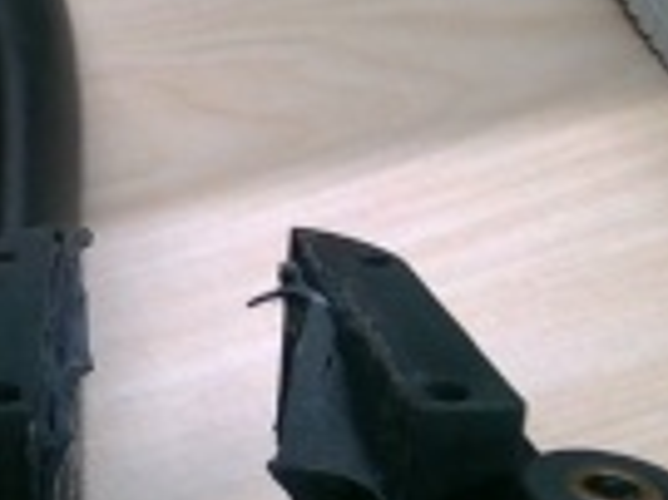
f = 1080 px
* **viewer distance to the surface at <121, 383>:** 7.0 inches
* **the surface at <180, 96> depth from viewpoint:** 8.7 inches
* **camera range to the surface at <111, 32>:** 9.0 inches
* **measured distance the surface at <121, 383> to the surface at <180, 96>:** 2.7 inches
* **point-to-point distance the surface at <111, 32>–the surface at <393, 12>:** 2.5 inches
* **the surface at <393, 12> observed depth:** 9.8 inches
